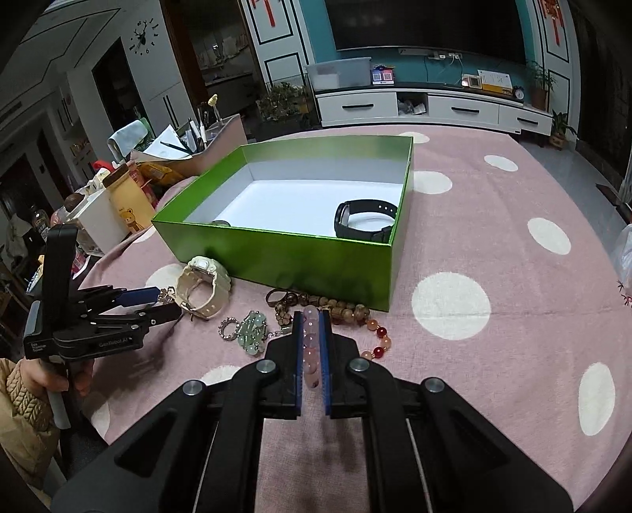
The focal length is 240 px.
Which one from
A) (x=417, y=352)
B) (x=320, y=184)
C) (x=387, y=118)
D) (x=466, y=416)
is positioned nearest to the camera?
(x=466, y=416)

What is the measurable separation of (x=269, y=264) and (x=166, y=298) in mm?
139

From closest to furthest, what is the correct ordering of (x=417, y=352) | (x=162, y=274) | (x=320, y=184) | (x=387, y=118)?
(x=417, y=352), (x=162, y=274), (x=320, y=184), (x=387, y=118)

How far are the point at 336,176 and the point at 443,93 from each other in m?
1.664

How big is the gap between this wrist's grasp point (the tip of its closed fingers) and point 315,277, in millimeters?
62

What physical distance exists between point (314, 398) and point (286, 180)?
0.327 m

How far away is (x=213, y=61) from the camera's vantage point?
9.229ft

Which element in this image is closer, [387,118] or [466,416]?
[466,416]

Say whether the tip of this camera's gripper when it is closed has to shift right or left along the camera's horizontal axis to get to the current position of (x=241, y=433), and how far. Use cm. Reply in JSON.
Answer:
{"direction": "left", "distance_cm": 1.8}

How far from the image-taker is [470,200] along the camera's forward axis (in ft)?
0.860

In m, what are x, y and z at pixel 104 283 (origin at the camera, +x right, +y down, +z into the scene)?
(-0.364, 0.049, 0.307)

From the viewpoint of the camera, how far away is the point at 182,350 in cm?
19.8

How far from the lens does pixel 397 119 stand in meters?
1.533

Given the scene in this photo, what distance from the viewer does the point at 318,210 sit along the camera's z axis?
0.998ft

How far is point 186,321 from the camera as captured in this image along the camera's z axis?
22.2 centimetres

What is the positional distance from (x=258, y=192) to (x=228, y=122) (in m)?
0.278

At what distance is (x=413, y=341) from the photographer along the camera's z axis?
16.4 centimetres

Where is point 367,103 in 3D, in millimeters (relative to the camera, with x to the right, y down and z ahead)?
(398, -1119, 1499)

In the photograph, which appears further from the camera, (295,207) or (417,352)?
(295,207)

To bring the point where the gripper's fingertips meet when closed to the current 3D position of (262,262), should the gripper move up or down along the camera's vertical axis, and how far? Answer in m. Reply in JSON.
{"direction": "up", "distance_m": 0.031}

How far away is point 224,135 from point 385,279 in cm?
52.3

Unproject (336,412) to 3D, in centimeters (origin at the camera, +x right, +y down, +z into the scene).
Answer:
(0.7, 4.6, 6.0)

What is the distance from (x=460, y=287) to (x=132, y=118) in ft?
14.928

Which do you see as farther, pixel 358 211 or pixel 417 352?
pixel 358 211

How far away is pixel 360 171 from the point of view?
32.0 cm

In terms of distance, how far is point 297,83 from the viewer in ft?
5.643

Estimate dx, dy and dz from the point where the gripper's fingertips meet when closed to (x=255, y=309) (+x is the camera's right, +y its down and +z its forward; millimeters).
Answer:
(-54, 13, 88)
